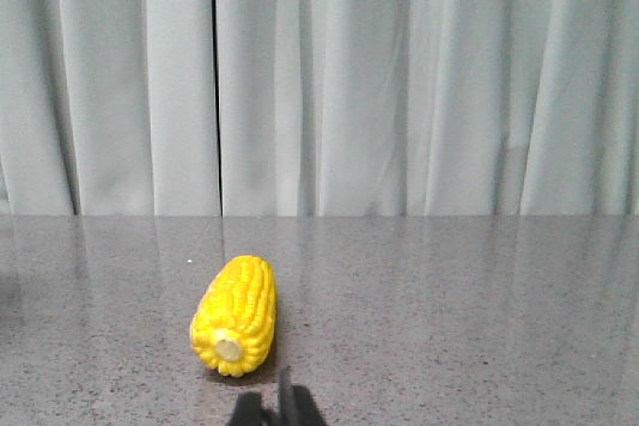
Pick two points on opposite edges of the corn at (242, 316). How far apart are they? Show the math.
Actual size ≈ 5.1 cm
Opposite edges: (202, 298), (274, 331)
Size in pixels = sqrt((274 - 202)^2 + (331 - 298)^2) = 79 px
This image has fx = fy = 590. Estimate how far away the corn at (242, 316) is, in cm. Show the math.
Depth = focal length * actual size / size in pixels = 590 * 5.1 / 79 = 38.1 cm
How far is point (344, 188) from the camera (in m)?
0.760
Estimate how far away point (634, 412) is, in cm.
32.5
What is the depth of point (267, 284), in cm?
42.2
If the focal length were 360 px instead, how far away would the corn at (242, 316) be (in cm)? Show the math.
Depth = focal length * actual size / size in pixels = 360 * 5.1 / 79 = 23.2 cm
